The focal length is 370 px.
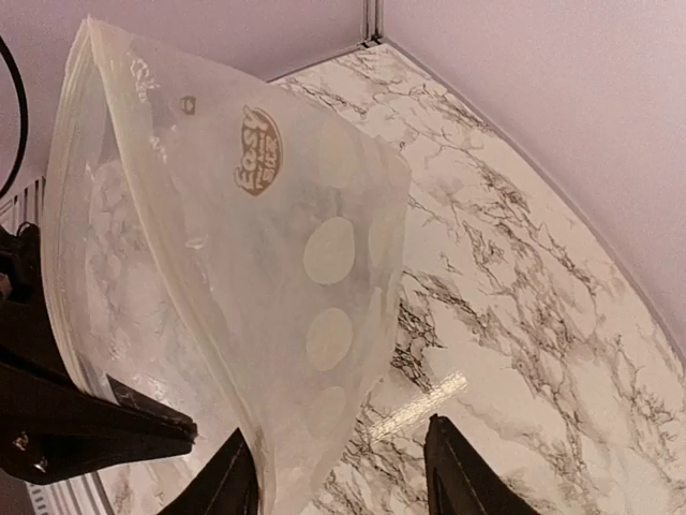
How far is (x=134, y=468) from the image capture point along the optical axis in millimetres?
324

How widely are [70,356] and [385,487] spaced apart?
1.063 feet

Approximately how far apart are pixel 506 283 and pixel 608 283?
0.521ft

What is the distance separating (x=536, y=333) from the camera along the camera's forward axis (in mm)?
376

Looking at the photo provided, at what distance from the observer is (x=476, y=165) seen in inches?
19.25

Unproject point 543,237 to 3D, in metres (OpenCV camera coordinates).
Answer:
(0.274, -0.022, 0.431)

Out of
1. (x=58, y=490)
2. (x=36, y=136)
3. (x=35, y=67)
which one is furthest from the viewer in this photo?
(x=36, y=136)

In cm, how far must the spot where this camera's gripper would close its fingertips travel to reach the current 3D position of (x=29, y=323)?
10.9

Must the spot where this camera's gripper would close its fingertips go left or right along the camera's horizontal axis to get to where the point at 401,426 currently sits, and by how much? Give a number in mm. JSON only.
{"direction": "right", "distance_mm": 67}

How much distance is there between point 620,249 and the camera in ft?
1.347

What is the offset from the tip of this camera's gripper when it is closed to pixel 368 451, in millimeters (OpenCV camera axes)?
(33, 144, 239)

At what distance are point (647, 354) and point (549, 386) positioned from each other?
6.60 inches

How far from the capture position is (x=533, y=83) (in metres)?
0.432

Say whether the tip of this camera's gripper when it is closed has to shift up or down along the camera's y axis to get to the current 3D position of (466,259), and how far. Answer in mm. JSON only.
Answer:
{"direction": "up", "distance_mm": 46}

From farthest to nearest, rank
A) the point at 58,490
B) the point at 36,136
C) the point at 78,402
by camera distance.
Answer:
the point at 36,136 > the point at 58,490 > the point at 78,402

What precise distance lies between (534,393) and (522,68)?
1.408ft

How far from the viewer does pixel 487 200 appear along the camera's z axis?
0.461 metres

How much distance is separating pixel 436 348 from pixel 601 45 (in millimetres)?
405

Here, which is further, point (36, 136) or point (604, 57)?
point (36, 136)

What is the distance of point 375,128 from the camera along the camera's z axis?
528 mm

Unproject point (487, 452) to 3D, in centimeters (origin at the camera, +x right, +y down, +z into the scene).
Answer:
(15.7, 20.3, 32.1)

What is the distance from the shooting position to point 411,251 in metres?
0.431

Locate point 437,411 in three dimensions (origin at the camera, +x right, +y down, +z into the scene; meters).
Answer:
(0.106, 0.161, 0.347)

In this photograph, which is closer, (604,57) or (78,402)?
(78,402)

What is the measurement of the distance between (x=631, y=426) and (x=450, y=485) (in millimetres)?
429

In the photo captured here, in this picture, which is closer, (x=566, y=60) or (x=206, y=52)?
(x=566, y=60)

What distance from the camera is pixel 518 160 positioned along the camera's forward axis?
492mm
